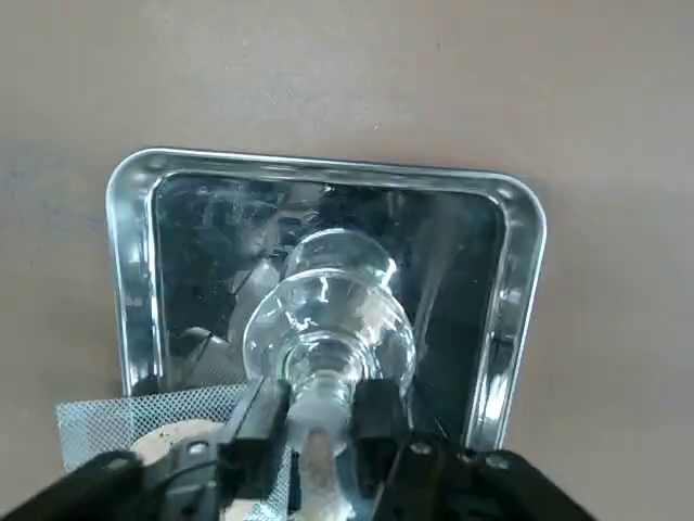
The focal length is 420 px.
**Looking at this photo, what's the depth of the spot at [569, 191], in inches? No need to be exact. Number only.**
8

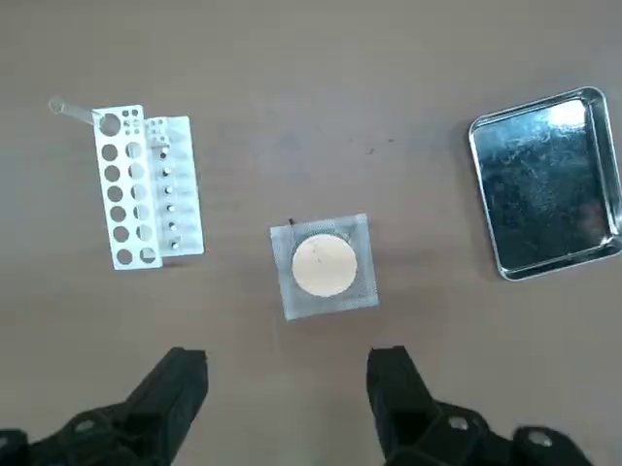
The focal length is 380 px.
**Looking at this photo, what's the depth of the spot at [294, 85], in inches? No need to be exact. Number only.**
23

